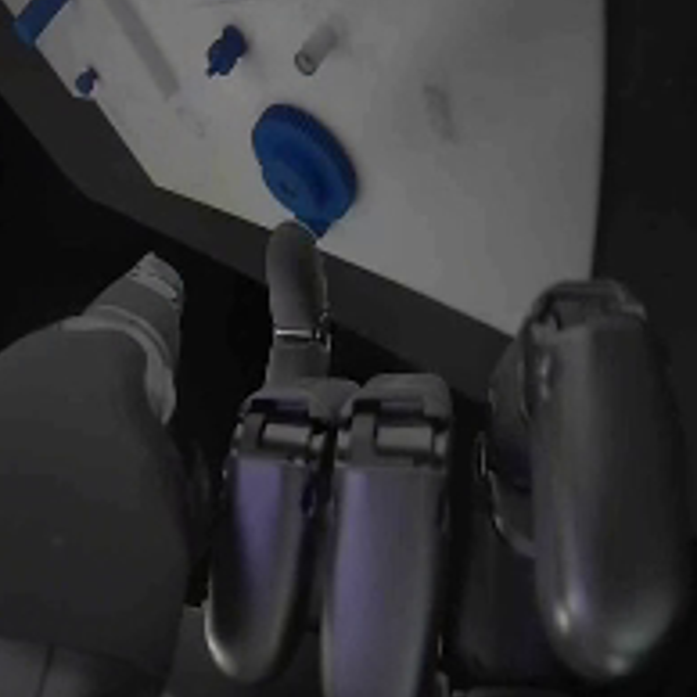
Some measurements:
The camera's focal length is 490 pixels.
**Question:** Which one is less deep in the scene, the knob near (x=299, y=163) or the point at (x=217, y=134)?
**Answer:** knob near (x=299, y=163)

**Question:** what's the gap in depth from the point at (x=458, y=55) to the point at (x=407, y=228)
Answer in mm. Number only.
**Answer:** 85

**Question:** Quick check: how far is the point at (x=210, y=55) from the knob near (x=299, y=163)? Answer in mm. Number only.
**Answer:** 56

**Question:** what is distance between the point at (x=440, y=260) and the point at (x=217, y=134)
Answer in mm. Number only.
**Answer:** 142

